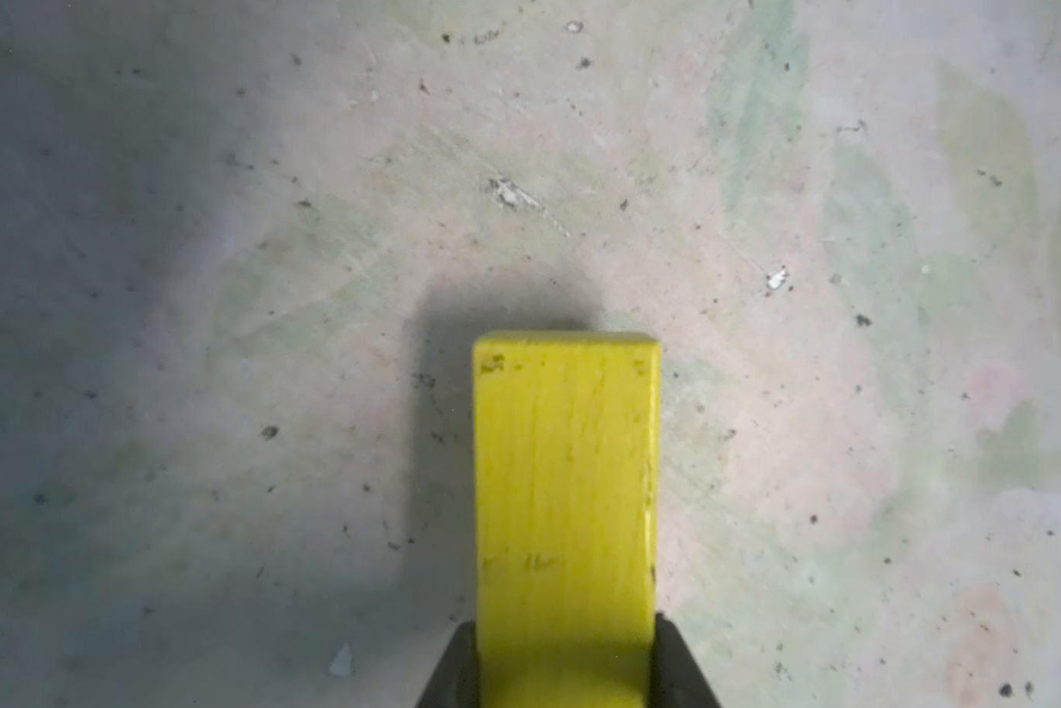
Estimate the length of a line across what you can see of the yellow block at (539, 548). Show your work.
True span ≈ 2.5 cm
Endpoints: (477, 548), (654, 548)
Span in pixels = 654 − 477 = 177 px
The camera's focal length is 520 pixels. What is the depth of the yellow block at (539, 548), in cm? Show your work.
Depth = focal length × true span / span in pixels = 520 × 2.5 / 177 = 7.3 cm
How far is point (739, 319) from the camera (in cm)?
10.6
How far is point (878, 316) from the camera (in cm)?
11.2
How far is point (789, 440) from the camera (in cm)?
11.1
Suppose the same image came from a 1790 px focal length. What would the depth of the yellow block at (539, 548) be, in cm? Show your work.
Depth = focal length × true span / span in pixels = 1790 × 2.5 / 177 = 25.3 cm
